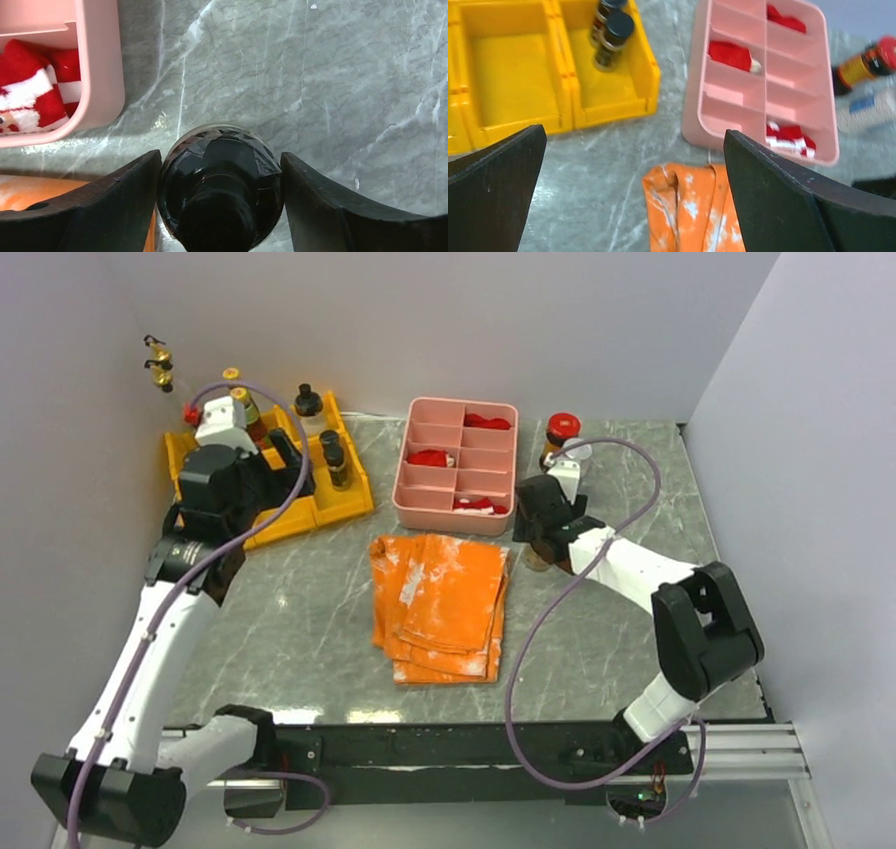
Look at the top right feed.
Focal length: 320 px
Q: Relative to the gripper, is the yellow tray at (x=510, y=74) on the left?
1) Yes 2) No
A: 1
Q: What advance is still needed to bring the fingertips level with the yellow tray at (x=510, y=74)?
1) 0.228 metres 2) 0.143 metres
A: 1
